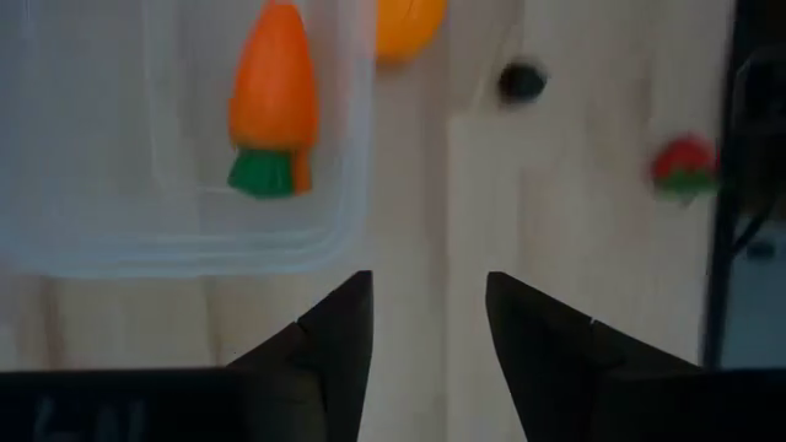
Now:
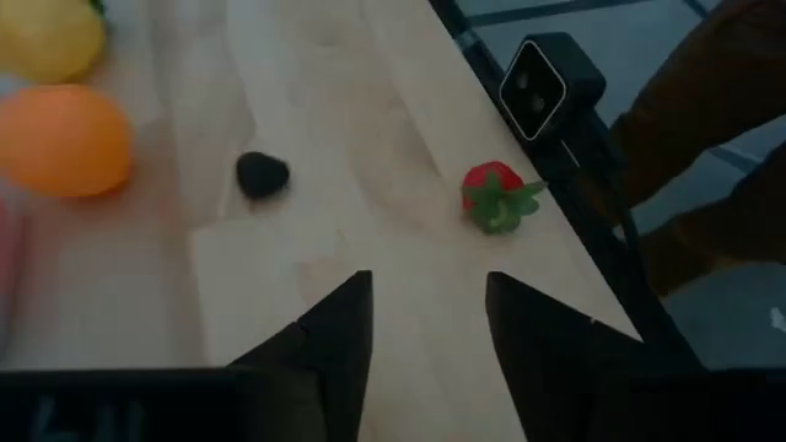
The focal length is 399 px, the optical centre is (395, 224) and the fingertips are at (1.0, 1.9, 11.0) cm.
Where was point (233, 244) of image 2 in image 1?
[482, 137]
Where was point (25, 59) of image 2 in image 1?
out of view
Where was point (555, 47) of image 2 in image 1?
out of view
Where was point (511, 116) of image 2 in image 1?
[735, 102]
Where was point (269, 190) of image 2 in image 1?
[522, 94]
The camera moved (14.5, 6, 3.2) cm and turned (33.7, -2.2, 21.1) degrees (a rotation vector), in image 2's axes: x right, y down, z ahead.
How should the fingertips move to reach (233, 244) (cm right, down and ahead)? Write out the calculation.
Same point in image 1: (482, 137)
Lens distortion: small
Without the rotation = (482, 137) rotated by (-33.7, 2.2, -21.1) degrees = (507, 344)
Disparity in x = 507 − 233 = 274 px
Pixels from centre = 507 − 395 = 112 px
Depth = (focal length × move right − pixels from centre × move ahead) / disparity = (399 × 14.5 − 112 × 3.2) / 274 = (5785.5 − 358.4) / 274 = 5427.1 / 274 = 19.8 cm
Right of the camera = (x − centre x) × depth / focal length = (233 − 395) × 19.8 / 399 = -8.0 cm
Down from the camera = (y − centre y) × depth / focal length = (244 − 224) × 19.8 / 399 = 1.0 cm
Offset = (right, down, depth) − fingertips = (-8.0, 1.0, 19.8) − (1.0, 1.9, 11.0) = (-9.0, -0.9, 8.8) cm
Is that point where the fingertips would close? no
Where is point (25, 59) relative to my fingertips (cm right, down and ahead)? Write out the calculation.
Same point in image 1: out of view, so can't triangulate
Estimated depth ≈ 21.1 cm
Right of the camera ≈ -19.8 cm
Down from the camera ≈ -8.8 cm
Offset = (right, down, depth) − fingertips = (-19.8, -8.8, 21.1) − (1.0, 1.9, 11.0) = (-20.8, -10.7, 10.1) cm
Is that point where the fingertips would close? no
